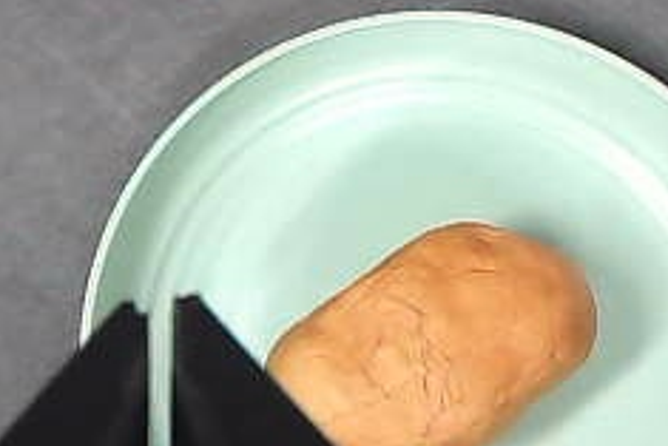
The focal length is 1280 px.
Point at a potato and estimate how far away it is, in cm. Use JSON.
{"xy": [424, 359], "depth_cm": 32.7}
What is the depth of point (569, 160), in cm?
38.1
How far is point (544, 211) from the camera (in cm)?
38.1
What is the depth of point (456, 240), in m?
0.342
